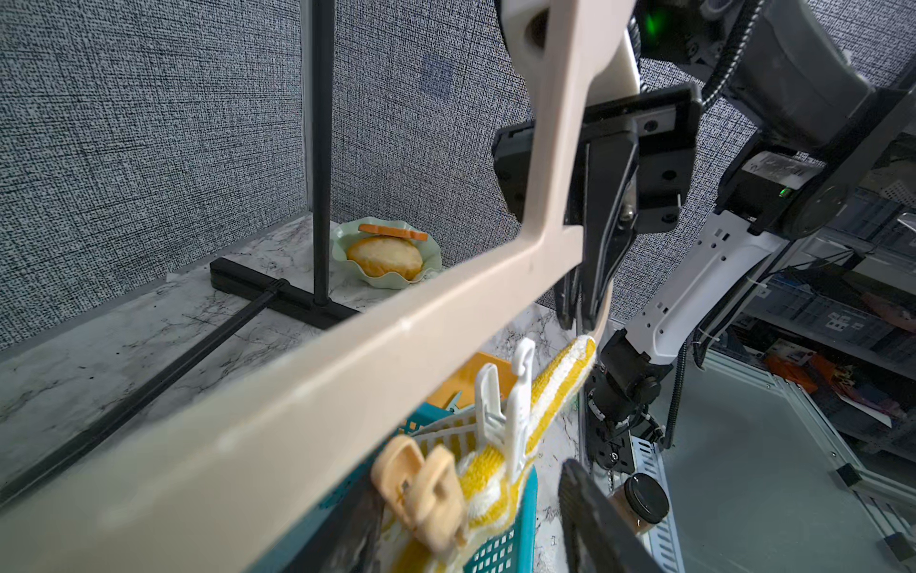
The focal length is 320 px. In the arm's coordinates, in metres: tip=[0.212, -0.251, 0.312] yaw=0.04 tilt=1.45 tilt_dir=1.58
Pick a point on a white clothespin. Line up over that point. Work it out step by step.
White clothespin: pixel (507, 442)
Spot straight below the gripper: (468, 473)
Offset right in the picture ≈ 0.010 m
Offset up in the picture ≈ 0.007 m
Picture right, in the arm's axes = (cos(yaw), sin(yaw)) = (cos(0.04), sin(0.04)) = (0.999, 0.040)
Picture up, in the arm's axes = (-sin(yaw), cos(yaw)) = (-0.040, 0.999)
Move = offset right * picture right + offset up * picture up = 0.010 * (0.999, 0.040) + 0.007 * (-0.040, 0.999) = (0.010, 0.007) m
Goal = tip + move = (0.212, -0.251) + (0.010, 0.007) = (0.222, -0.244) m
Distance to move = sqrt(0.010^2 + 0.007^2) = 0.012 m
Lined up before the move (within 0.02 m)? 0.012 < 0.02, so yes
